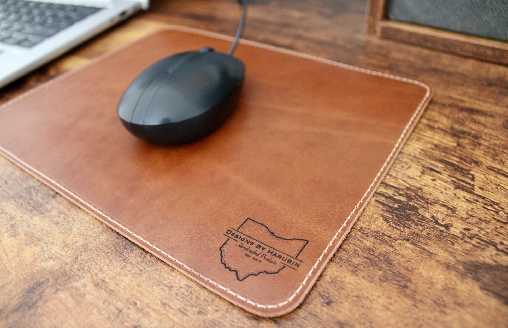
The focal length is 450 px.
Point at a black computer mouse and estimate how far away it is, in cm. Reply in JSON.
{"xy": [182, 97], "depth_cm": 31.5}
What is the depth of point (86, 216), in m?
0.307
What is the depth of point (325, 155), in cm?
32.0
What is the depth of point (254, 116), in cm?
36.0
